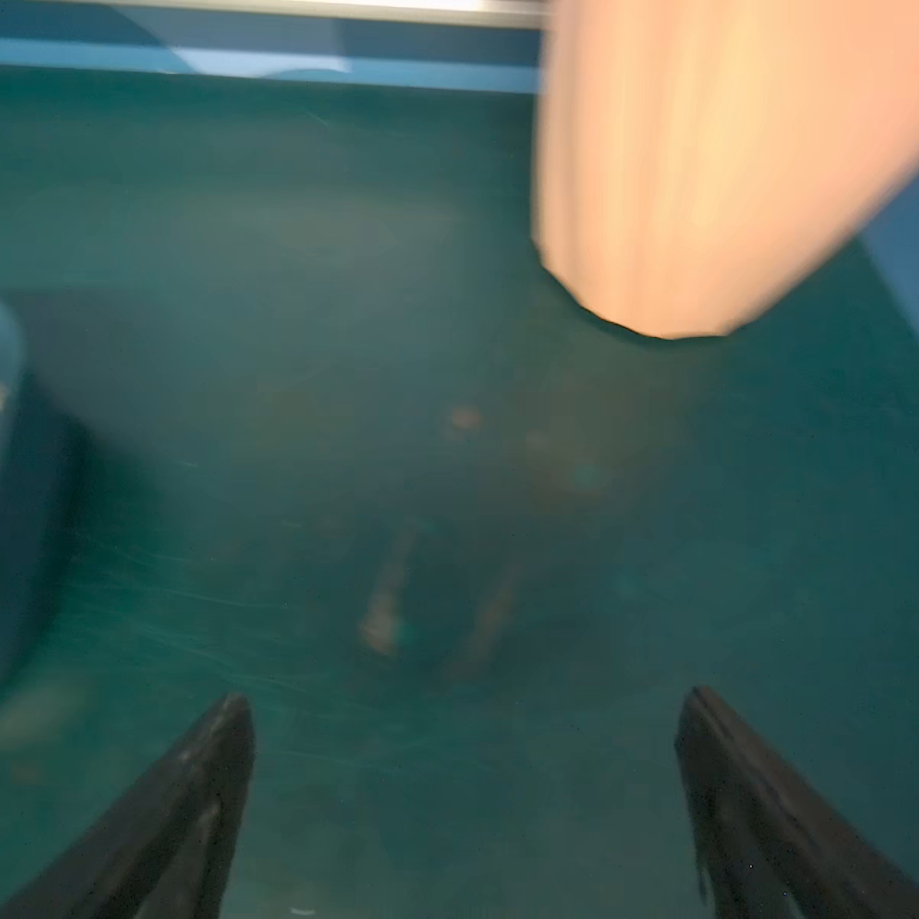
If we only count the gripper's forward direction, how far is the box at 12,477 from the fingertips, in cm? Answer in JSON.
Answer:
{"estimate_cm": 10.1}
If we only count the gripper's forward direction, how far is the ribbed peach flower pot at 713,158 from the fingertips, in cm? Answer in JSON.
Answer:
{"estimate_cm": 15.6}
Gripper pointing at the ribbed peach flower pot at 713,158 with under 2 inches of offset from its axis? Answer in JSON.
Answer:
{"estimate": false}
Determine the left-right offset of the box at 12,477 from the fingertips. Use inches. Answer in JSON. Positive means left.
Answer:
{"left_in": 6.4}
